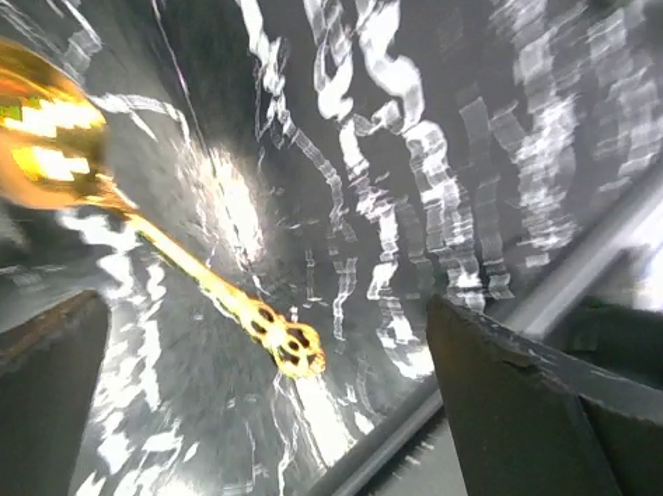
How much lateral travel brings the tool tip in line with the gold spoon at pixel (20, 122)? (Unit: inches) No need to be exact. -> Left 3 in
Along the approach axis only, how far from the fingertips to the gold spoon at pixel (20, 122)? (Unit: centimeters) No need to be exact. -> 5 cm
